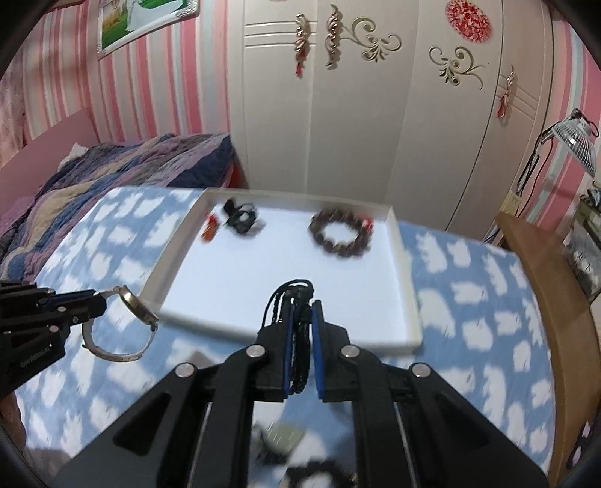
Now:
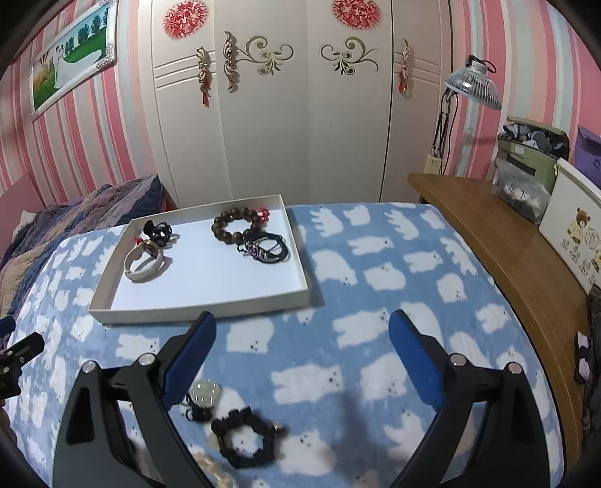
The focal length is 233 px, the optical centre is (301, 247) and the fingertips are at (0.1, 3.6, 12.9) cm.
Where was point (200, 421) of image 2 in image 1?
[273, 464]
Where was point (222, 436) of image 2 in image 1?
[296, 480]
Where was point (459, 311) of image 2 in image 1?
[522, 381]
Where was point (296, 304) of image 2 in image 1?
[400, 351]
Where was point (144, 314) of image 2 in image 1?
[219, 327]
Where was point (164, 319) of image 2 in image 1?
[239, 336]
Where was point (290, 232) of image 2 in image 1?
[401, 258]
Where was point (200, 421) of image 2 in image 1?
[273, 463]
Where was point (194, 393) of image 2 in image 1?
[271, 432]
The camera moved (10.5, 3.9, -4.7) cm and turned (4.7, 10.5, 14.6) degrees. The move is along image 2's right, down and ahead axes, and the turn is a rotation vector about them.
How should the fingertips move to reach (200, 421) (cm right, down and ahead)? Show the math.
Same point in image 1: (273, 464)
Lens distortion: too large to triangulate
Depth ≈ 17.3 cm
Right of the camera ≈ -10.4 cm
Down from the camera ≈ 18.0 cm
From the fingertips = (right, down, depth) − fingertips = (-10.4, 18.0, 17.3) − (0.1, 3.6, 12.9) = (-10.5, 14.4, 4.4) cm
Is that point where the fingertips would close? no
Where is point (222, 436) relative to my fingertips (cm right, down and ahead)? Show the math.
Same point in image 1: (296, 480)
Lens distortion: too large to triangulate
Depth ≈ 15.9 cm
Right of the camera ≈ -7.6 cm
Down from the camera ≈ 18.2 cm
From the fingertips = (right, down, depth) − fingertips = (-7.6, 18.2, 15.9) − (0.1, 3.6, 12.9) = (-7.7, 14.6, 3.0) cm
Is that point where the fingertips would close? no
